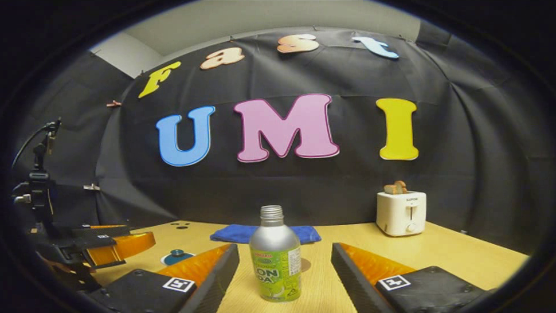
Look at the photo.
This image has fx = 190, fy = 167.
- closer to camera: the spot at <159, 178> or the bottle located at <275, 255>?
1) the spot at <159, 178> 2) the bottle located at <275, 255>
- 2
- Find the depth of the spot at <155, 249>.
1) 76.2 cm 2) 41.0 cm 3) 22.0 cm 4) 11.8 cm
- 2
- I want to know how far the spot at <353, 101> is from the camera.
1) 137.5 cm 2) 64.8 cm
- 2
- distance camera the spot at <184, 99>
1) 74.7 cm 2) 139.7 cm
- 1
